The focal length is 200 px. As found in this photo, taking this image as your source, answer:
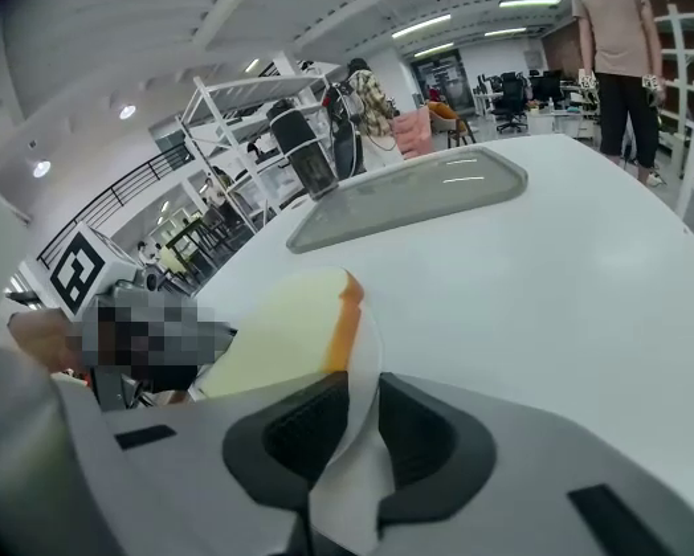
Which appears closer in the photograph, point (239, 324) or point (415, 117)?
point (239, 324)

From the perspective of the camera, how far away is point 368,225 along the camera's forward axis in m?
0.259

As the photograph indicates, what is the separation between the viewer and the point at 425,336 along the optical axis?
0.396 feet

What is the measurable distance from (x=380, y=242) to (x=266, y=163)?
6.279 feet

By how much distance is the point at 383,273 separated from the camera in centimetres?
18.6

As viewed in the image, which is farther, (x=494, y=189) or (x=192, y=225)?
(x=192, y=225)

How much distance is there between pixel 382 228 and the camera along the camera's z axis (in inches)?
9.49

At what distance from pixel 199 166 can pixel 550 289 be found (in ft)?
29.955

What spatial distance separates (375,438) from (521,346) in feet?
0.334

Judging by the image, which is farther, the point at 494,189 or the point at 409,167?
the point at 409,167

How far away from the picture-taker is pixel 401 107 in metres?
4.317

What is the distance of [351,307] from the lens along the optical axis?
135 mm

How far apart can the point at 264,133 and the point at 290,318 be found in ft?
9.591

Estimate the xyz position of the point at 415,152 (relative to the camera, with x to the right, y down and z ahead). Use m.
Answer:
(0.681, -1.288, 1.777)

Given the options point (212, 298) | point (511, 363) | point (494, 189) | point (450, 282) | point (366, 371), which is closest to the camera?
point (511, 363)

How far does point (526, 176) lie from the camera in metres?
0.170

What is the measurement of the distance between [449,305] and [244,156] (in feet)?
6.592

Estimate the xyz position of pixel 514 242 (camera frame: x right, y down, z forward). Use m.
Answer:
(0.140, -0.029, 0.134)

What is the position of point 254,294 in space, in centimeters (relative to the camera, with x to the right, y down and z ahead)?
(-13.5, 2.4, 28.2)

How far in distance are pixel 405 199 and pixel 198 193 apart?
352.08 inches

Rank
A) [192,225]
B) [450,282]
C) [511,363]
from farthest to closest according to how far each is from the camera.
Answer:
[192,225]
[450,282]
[511,363]

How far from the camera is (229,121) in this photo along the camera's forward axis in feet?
4.641

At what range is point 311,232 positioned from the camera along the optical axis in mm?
336
